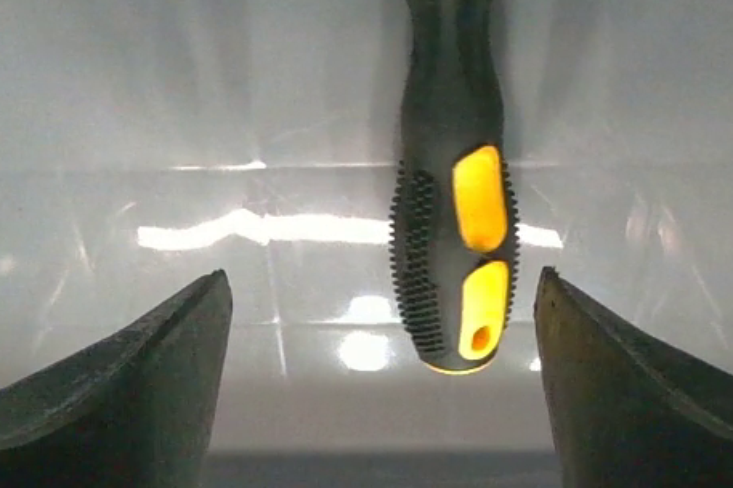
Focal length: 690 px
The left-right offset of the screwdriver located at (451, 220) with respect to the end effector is 1.5 cm right.
